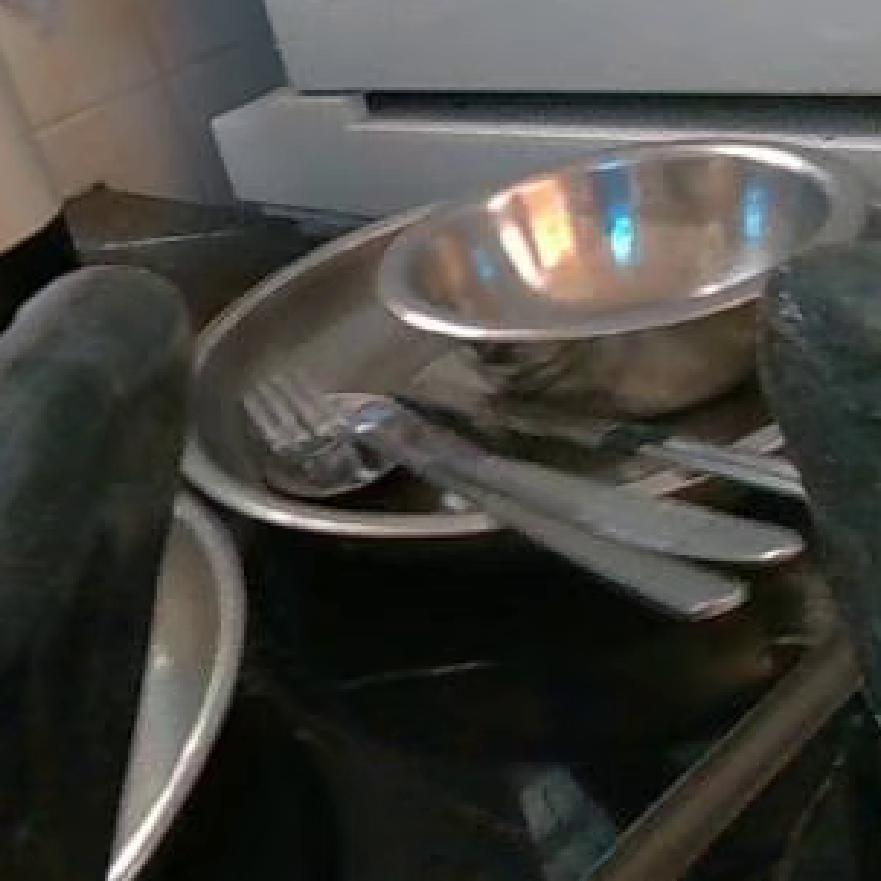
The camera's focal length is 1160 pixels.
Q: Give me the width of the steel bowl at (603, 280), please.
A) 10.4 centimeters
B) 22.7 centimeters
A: A)
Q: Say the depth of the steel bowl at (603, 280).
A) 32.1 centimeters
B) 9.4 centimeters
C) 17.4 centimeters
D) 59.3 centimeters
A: A)
